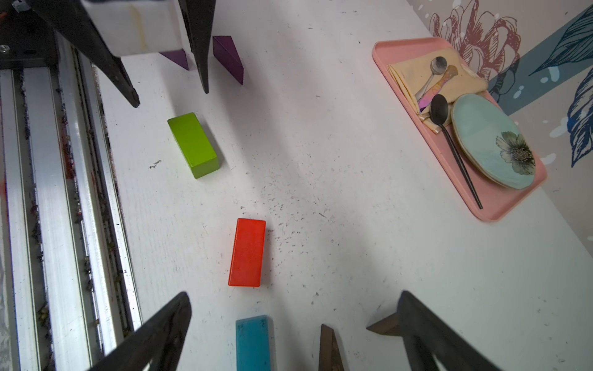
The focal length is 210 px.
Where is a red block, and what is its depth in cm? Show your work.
Pixel: (250, 235)
Edges: (233, 251), (262, 255)
Size in the image = sqrt((262 - 233)**2 + (255 - 251)**2) = 29 px
True size ~ 2.8 cm
Depth = focal length * true size / size in the image = 210 * 2.8 / 29 = 20.3 cm
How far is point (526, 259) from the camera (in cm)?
34.8
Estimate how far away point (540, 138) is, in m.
0.443
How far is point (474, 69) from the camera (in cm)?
50.7
